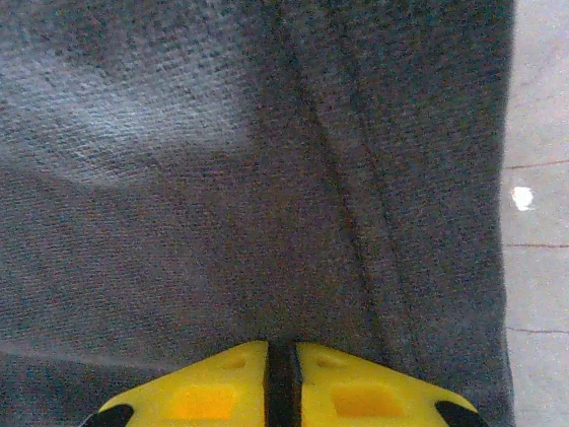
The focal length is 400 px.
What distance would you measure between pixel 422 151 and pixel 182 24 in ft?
0.140

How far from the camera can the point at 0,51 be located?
0.219 feet

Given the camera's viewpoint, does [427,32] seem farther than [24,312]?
No

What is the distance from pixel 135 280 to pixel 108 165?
28mm

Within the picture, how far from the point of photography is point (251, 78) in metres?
0.064

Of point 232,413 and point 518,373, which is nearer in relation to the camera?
point 232,413

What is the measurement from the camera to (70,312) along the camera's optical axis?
97 millimetres

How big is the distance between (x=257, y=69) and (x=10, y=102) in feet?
0.154

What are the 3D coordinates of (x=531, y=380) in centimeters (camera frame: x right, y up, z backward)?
(5.3, -3.6, -8.6)

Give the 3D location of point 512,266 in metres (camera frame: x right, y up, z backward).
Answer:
(0.041, -0.009, -0.072)

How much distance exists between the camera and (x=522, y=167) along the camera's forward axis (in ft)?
0.206

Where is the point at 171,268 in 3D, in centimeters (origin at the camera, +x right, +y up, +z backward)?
(-2.5, -1.2, -8.6)

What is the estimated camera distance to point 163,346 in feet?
0.318

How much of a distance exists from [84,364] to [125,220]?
5.1cm

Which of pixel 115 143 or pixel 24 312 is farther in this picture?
pixel 24 312

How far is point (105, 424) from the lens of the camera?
5.8 cm

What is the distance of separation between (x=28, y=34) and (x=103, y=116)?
0.017 meters

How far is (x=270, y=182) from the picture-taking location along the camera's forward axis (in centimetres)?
7.2

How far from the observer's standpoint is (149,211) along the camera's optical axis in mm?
80

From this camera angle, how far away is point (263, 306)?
0.086 meters

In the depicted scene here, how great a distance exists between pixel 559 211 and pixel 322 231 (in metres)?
0.039
